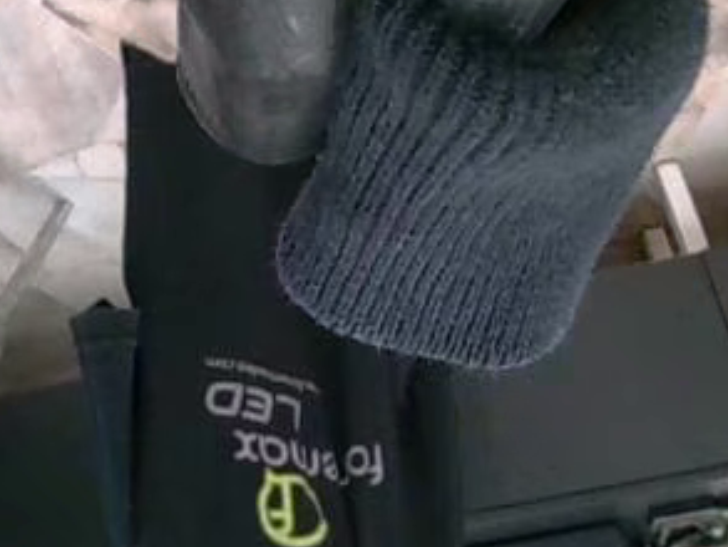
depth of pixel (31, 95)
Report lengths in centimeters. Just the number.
129.2
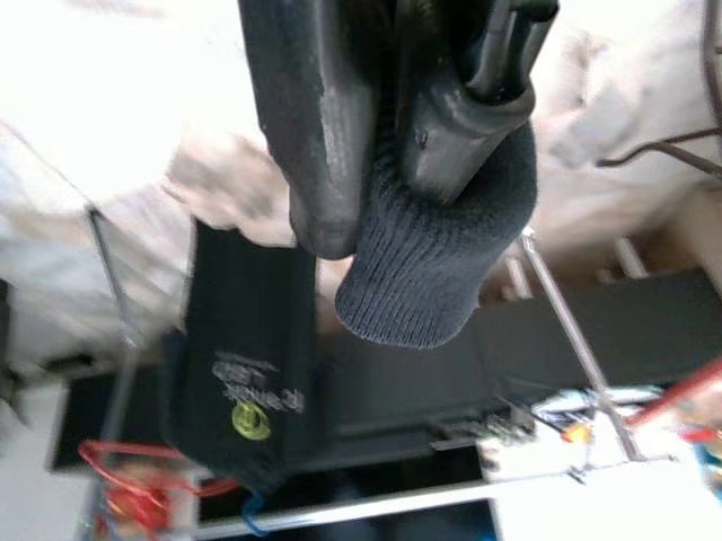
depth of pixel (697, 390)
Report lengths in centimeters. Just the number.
77.9
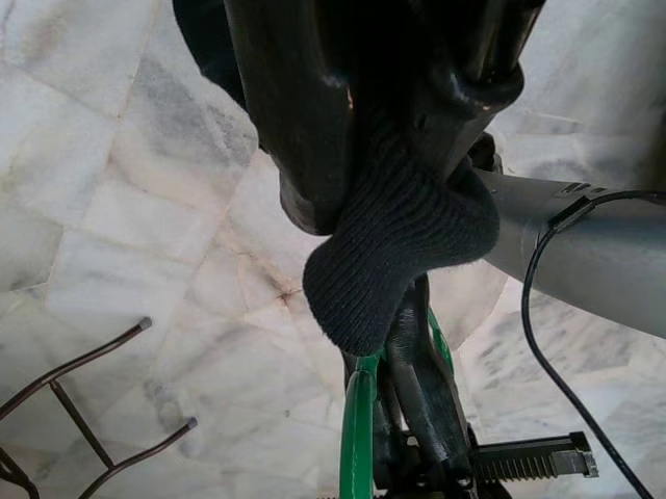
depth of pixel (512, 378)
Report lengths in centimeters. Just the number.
129.2
